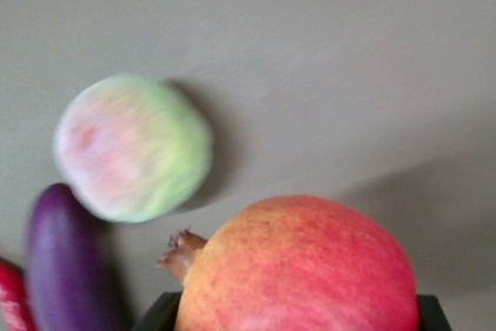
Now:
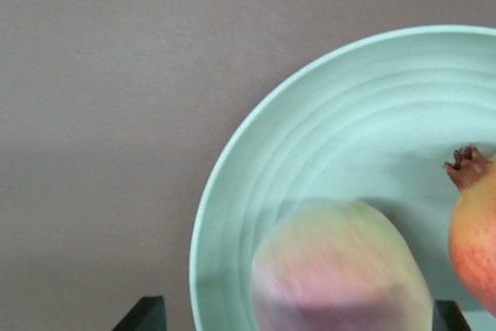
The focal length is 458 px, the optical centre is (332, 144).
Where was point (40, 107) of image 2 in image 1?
[390, 12]
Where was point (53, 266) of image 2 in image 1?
[435, 154]
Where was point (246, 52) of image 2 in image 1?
out of view
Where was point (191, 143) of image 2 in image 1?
out of view
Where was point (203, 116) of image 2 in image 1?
out of view
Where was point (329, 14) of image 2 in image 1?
out of view
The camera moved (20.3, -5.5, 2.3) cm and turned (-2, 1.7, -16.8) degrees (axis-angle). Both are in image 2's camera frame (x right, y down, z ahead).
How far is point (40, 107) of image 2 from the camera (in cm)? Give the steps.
Same point in image 1: (390, 12)
Lens distortion: small
Without the rotation = (390, 12) rotated by (2, -1.7, 16.8) degrees = (415, 16)
Parallax in x = 415 - 40 = 375 px
Pixels from centre = 415 - 332 = 83 px
Depth = (focal length × move right - pixels from centre × move ahead) / parallax = (458 × 20.3 - 83 × 2.3) / 375 = (9297.4 - 190.9) / 375 = 9106.5 / 375 = 24.3 cm
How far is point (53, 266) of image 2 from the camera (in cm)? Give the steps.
Same point in image 1: (435, 154)
Lens distortion: small
Without the rotation = (435, 154) rotated by (2, -1.7, 16.8) degrees = (416, 165)
Parallax in x = 416 - 53 = 363 px
Pixels from centre = 416 - 332 = 84 px
Depth = (focal length × move right - pixels from centre × move ahead) / parallax = (458 × 20.3 - 84 × 2.3) / 363 = (9297.4 - 193.2) / 363 = 9104.2 / 363 = 25.1 cm
